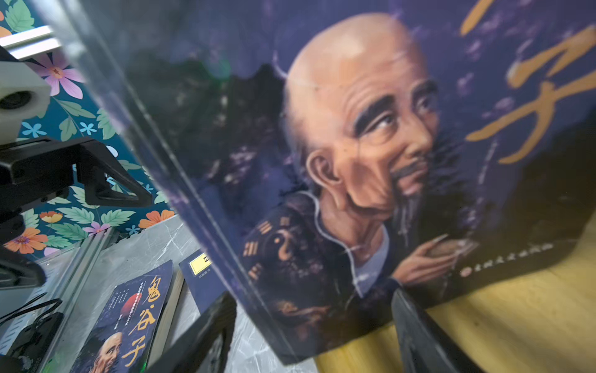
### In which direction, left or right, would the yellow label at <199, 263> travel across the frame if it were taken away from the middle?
left

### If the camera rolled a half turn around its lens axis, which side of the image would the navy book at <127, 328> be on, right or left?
right

